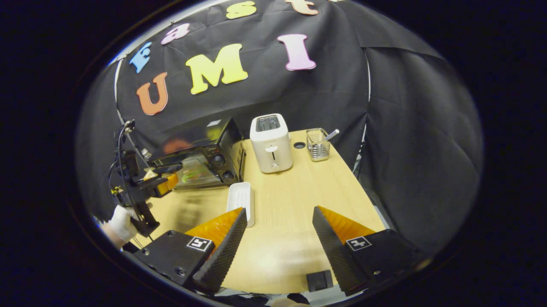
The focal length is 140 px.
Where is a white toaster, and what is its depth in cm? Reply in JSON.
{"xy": [270, 139], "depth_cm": 40.6}
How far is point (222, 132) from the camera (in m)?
0.403
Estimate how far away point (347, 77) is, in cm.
59.4
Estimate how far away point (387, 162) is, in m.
0.632
